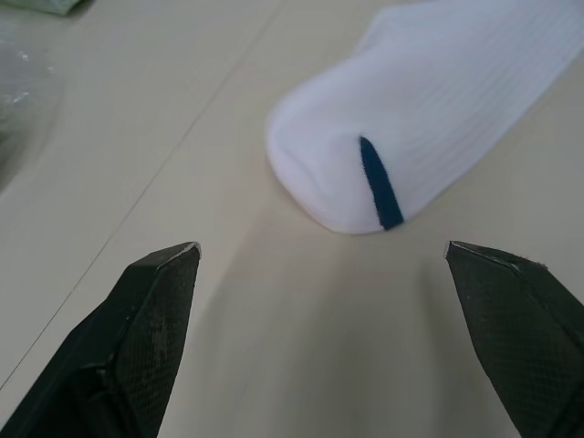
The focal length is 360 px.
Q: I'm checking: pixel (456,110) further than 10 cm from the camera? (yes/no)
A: yes
